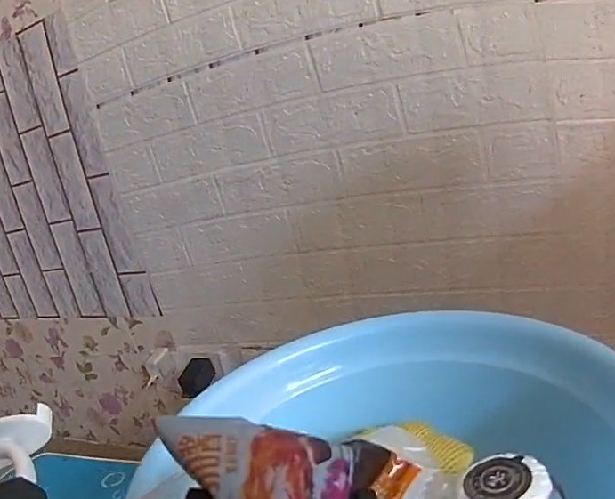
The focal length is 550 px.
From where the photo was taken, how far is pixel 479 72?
2.095 ft

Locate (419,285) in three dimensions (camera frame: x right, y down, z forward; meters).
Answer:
(0.162, 0.050, 0.781)

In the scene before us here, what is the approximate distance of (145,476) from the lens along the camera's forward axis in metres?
0.23

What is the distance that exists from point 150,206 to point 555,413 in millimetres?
759

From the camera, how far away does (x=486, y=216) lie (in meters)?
0.71

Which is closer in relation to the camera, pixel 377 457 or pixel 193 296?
pixel 377 457

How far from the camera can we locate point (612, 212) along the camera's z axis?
63.8cm

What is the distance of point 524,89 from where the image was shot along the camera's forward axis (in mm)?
627

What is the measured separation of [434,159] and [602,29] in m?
0.29

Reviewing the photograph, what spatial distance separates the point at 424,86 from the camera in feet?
2.21

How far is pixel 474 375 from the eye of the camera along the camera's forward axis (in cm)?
31.1

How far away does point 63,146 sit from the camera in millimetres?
906

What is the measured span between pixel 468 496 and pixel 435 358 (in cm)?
14.4

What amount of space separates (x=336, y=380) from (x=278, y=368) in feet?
0.12

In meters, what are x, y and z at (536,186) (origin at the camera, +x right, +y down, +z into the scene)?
(0.295, -0.092, 0.667)

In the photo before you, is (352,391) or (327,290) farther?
(327,290)

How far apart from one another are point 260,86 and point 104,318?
0.58 m

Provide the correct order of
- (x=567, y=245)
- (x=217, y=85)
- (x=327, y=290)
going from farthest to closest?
(x=327, y=290) > (x=217, y=85) > (x=567, y=245)

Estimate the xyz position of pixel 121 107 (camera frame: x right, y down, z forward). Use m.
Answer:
(-0.294, -0.241, 0.834)

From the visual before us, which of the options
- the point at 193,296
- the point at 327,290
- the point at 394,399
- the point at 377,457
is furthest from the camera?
the point at 193,296

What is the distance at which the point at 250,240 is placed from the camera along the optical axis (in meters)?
0.85

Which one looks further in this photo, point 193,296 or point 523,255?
point 193,296

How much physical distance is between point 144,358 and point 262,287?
345 mm
